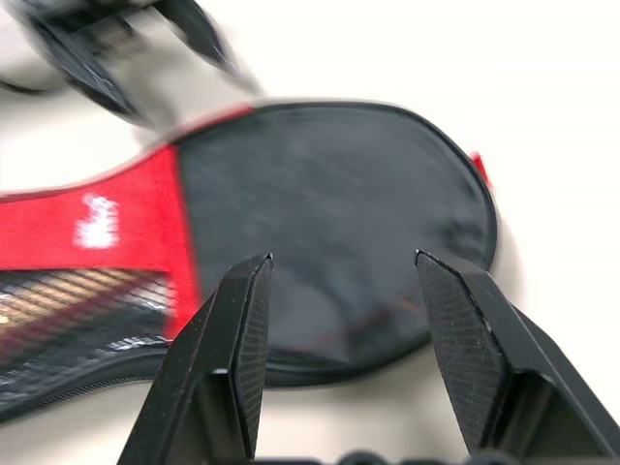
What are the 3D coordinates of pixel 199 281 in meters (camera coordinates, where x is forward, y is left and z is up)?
(0.167, 0.046, -0.022)

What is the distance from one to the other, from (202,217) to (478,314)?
5.78 inches

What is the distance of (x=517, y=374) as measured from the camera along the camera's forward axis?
60 mm

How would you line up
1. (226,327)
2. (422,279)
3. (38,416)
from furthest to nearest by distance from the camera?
(38,416) > (422,279) > (226,327)

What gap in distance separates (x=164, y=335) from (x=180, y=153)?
106 mm

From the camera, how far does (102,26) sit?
0.222 meters

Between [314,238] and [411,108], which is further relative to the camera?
[411,108]

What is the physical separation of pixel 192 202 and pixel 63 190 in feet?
0.218

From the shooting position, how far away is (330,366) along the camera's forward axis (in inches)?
5.48

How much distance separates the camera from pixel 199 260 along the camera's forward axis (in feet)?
0.572

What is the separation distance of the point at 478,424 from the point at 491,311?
21 mm

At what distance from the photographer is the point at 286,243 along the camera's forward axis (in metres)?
0.178

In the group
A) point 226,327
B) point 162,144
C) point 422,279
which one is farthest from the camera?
point 162,144

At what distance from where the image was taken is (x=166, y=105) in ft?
0.847

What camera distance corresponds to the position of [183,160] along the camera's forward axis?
211mm

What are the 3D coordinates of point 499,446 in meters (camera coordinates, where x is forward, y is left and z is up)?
(0.067, -0.034, -0.038)

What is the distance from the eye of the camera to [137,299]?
0.524 ft

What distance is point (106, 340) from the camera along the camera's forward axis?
15.1 centimetres

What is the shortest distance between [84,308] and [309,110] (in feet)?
0.507

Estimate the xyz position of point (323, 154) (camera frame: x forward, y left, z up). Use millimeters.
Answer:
(208, -10, 42)

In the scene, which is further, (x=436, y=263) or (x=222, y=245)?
(x=222, y=245)

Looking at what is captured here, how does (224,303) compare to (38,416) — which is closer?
(224,303)

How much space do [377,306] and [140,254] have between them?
0.349 ft
